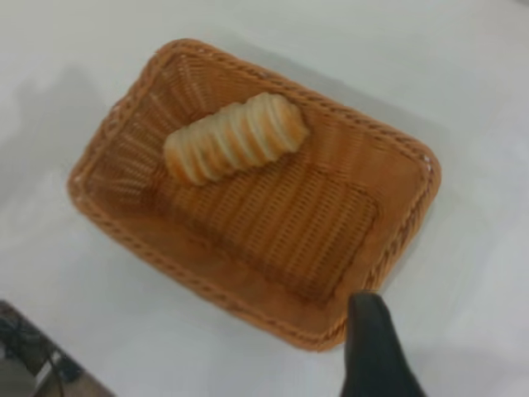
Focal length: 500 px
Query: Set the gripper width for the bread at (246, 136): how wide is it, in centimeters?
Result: Looks like 6.2 cm.
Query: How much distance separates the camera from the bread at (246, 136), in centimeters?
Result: That's 46.2 cm.
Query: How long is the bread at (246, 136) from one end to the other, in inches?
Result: close to 5.5 in
